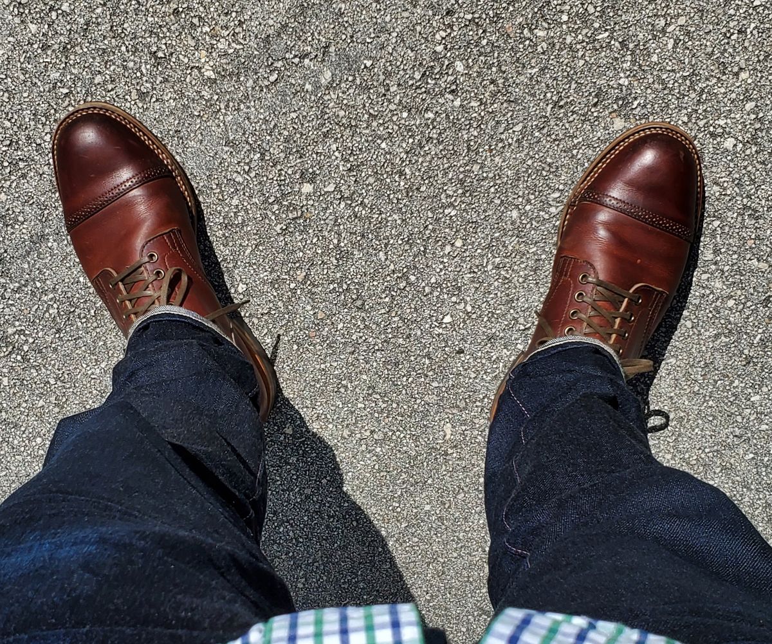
Q: Does the jeans cuff at x=176, y=312 fall at a range of less than 0.76 metres from the camera? Return a boolean.
A: True
Q: Say the depth of the brown leather boot at x=138, y=226. Use m. Number only.
A: 0.619
Q: Compute the depth of the point at x=283, y=269 in camera coordinates. Use m. Number only.
A: 0.622
Q: Looking at this photo, what's the depth of the point at x=695, y=255 (m)? Number only.
A: 0.614
Q: Find the depth of the point at x=706, y=126. Use m. Number only.
A: 0.588
